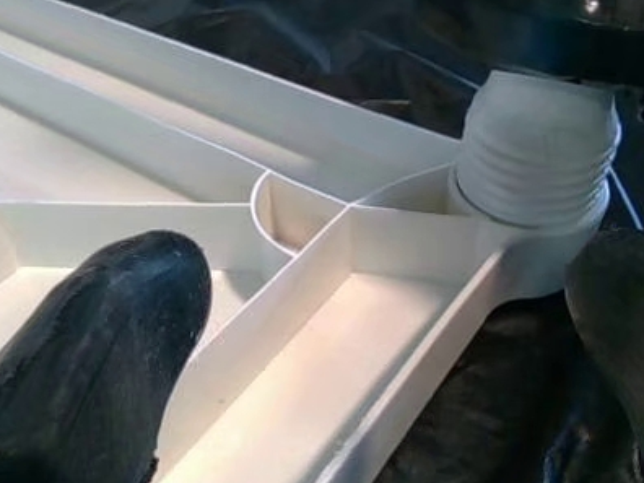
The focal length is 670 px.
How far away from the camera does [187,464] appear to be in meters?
0.178

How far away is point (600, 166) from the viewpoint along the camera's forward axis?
20.3cm

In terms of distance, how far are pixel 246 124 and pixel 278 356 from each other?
128 mm

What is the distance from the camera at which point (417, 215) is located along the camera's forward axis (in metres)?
0.222

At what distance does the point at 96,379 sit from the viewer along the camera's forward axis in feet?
0.223

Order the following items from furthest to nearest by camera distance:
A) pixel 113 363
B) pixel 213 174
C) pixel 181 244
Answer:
pixel 213 174
pixel 181 244
pixel 113 363

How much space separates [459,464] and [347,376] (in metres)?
0.041

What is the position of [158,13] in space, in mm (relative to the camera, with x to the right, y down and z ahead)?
(-104, -145, 418)

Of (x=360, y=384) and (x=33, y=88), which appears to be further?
(x=33, y=88)

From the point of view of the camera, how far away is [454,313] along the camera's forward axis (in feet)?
0.633

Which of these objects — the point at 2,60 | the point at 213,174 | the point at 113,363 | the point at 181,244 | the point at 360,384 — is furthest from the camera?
the point at 2,60

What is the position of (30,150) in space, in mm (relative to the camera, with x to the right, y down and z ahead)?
(-132, -41, 300)

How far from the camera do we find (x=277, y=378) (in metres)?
0.199

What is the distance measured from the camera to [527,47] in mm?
161

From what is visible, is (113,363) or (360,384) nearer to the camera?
(113,363)

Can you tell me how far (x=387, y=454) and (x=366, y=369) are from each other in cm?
2.5

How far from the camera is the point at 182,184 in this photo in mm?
268

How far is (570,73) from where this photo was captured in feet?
0.530

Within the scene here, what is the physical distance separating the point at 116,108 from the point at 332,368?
153 mm

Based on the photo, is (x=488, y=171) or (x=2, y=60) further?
(x=2, y=60)

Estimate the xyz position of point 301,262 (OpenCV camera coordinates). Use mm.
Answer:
(-6, 7, 209)

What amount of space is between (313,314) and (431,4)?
0.335ft
